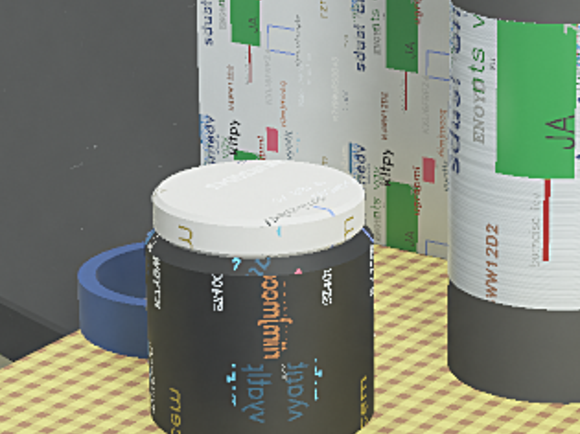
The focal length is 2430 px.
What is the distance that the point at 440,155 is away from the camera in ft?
3.697

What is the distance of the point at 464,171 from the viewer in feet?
3.171

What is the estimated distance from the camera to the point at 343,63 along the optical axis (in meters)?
1.147

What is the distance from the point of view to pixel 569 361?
0.966 m

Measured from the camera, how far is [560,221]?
3.112ft

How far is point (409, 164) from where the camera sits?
1.139m

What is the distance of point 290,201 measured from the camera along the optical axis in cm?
91.2

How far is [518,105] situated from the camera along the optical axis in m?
0.939

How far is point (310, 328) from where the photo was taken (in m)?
0.903
